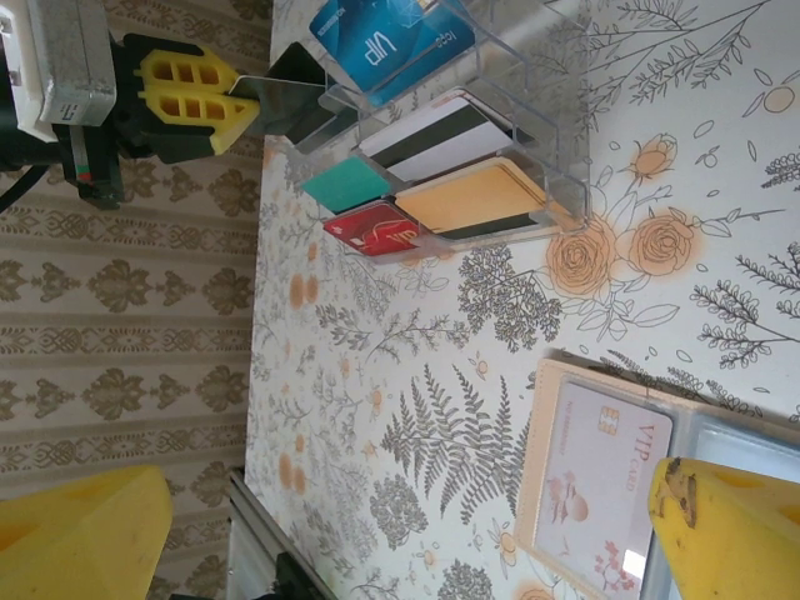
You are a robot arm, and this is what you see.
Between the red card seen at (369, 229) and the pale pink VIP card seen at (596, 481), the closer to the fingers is the pale pink VIP card.
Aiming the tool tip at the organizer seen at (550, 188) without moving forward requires 2.7 inches to the right and 0.9 inches up.
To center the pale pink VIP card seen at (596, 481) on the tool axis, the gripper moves 3.5 inches to the right and 3.8 inches down.
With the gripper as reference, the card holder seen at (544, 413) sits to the right.
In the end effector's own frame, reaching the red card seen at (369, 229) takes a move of 0.9 inches to the left, 0.9 inches down and 9.7 inches forward.
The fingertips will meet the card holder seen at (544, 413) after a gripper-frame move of 2.8 inches to the right, 3.4 inches down and 5.2 inches forward.
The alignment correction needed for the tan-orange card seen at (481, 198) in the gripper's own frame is 1.6 inches to the right and 0.6 inches up.
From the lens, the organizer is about 8.8 inches away.
